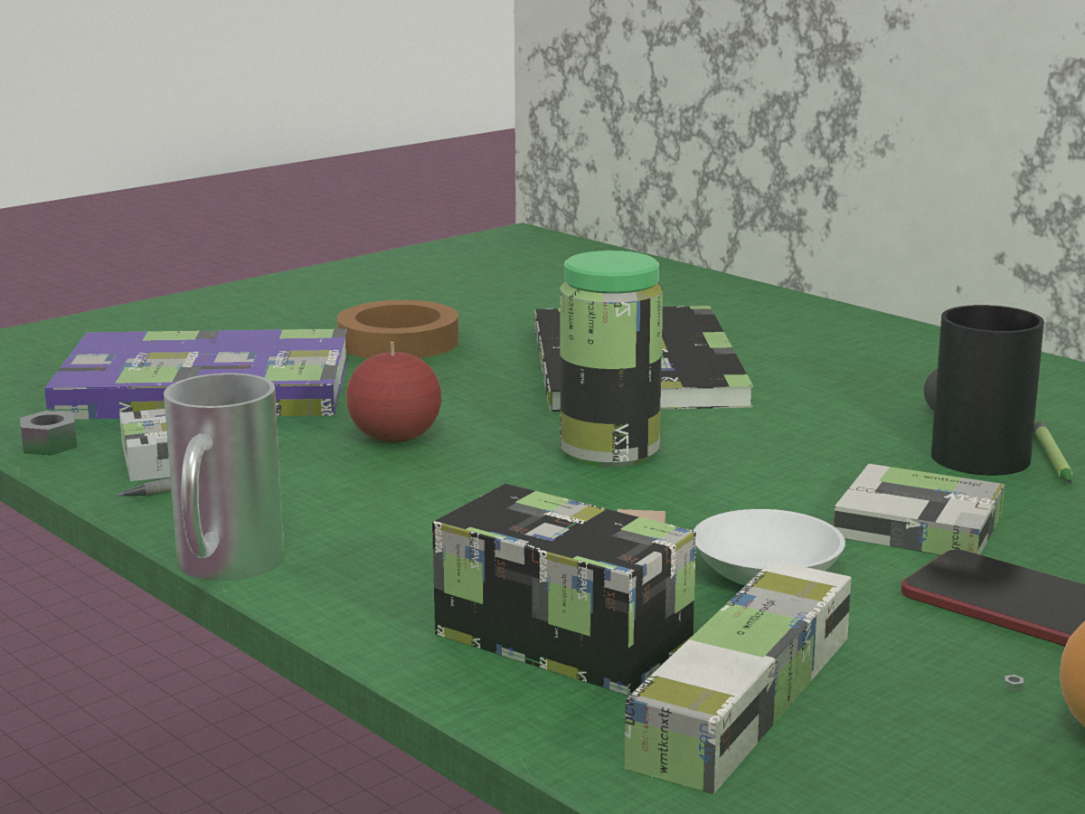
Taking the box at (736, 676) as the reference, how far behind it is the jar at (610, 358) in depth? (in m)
0.35
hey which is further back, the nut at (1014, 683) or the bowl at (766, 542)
bowl
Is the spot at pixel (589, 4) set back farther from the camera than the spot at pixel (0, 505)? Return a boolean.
False
